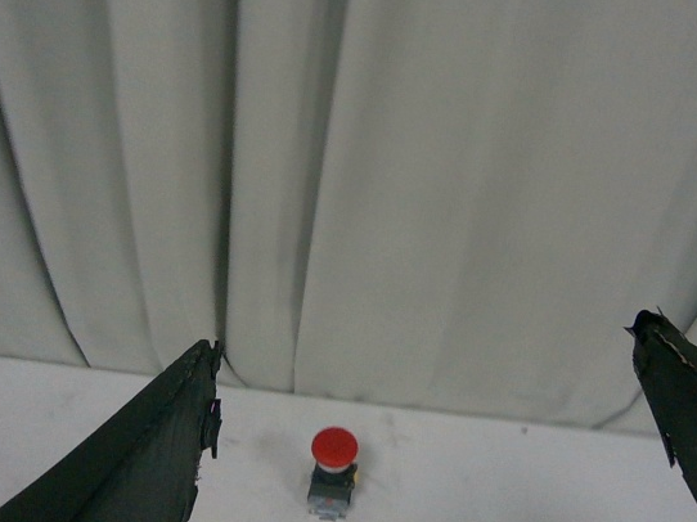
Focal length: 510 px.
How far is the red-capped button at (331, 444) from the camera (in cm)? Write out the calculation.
Physical span ≈ 3.5 cm
Edge pixels: (319, 432), (350, 463)
Span in the image = √((350 − 319)² + (463 − 432)²) = 44 px
Distance = focal length × physical span ÷ span in the image = 510 × 3.5 ÷ 44 = 40.6 cm
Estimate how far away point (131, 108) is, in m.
0.364
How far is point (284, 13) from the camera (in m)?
0.326
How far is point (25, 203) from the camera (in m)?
0.436
